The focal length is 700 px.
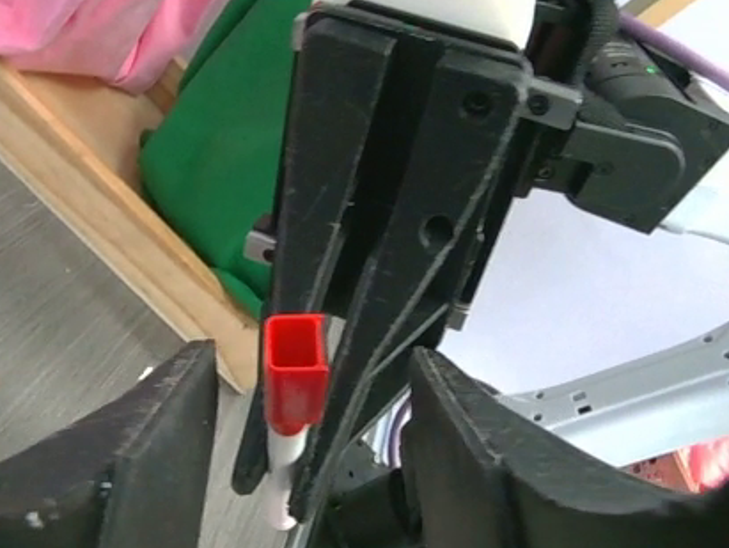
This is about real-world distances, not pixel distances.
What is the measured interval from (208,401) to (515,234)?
0.656m

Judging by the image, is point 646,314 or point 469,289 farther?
point 646,314

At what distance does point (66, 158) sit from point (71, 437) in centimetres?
41.7

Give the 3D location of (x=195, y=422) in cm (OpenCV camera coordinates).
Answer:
(-3.0, 2.6, 12.0)

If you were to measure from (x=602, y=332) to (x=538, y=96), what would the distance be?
0.665 meters

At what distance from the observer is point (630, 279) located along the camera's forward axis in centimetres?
76.9

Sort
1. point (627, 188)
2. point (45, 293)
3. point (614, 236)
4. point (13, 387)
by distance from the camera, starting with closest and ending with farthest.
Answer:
1. point (627, 188)
2. point (13, 387)
3. point (45, 293)
4. point (614, 236)

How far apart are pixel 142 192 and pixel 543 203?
0.409 metres

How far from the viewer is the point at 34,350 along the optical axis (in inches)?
15.85

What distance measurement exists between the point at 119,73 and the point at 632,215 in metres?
0.472

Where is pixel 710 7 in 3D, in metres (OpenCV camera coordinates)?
(0.311, -0.240, 0.641)

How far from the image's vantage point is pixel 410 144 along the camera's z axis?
0.591 ft

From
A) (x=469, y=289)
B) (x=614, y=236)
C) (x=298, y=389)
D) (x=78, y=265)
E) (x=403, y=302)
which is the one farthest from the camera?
(x=614, y=236)

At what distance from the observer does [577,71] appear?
0.827 feet

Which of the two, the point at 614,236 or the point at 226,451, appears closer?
the point at 226,451

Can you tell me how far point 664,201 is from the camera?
28.0 centimetres

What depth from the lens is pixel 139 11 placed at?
525mm

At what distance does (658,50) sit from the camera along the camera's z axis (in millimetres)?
315

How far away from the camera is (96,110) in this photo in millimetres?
572

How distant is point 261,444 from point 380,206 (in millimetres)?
71

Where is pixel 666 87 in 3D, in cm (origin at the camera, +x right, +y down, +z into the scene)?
(11.5, -7.1, 27.2)

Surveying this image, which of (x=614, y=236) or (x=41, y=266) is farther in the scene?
(x=614, y=236)

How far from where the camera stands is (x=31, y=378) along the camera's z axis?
39.0 cm
